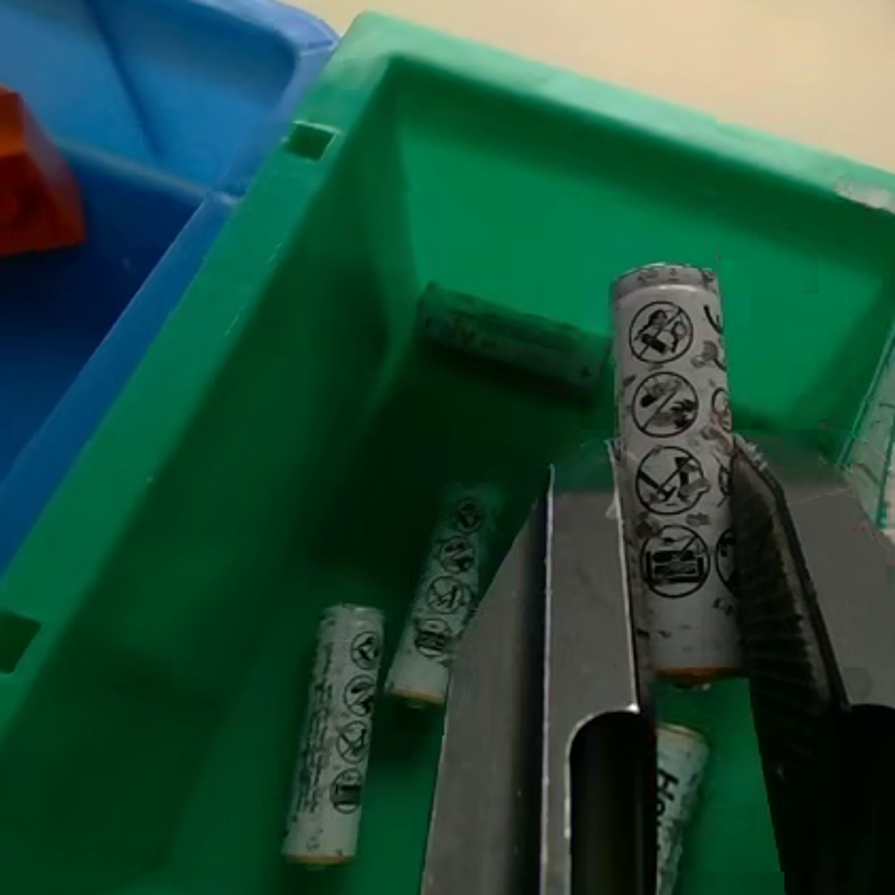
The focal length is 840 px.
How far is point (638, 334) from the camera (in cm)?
9.6
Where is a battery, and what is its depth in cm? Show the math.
Position in the image: (332, 760)
Opposite edges: (317, 863), (357, 607)
Size in pixels = sqrt((357 - 317)^2 + (863 - 607)^2) = 259 px
Physical size ≈ 4.6 cm
Depth = focal length * physical size / size in pixels = 840 * 4.6 / 259 = 14.9 cm
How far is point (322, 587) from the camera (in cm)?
18.3
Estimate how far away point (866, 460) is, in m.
0.140
